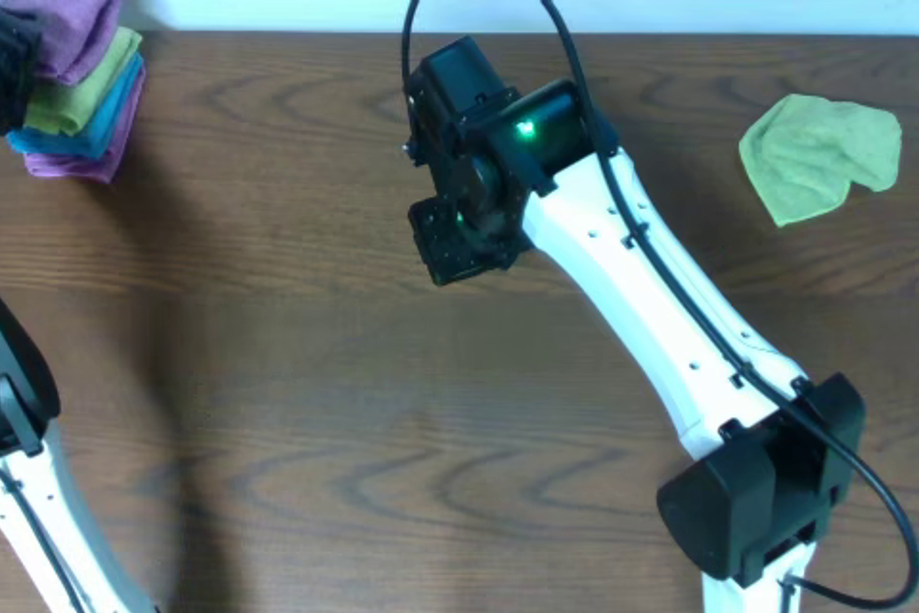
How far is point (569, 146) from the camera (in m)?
0.508
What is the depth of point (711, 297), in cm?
47.9
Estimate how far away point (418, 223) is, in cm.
68.1
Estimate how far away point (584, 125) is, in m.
0.513
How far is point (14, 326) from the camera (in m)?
0.596
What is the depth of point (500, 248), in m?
0.661
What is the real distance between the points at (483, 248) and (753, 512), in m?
0.288
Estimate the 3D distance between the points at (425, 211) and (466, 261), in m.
0.050
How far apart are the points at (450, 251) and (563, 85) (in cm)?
18.6
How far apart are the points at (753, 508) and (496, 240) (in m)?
0.273
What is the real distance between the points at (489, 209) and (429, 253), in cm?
13.4
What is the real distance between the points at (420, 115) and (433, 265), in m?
0.119
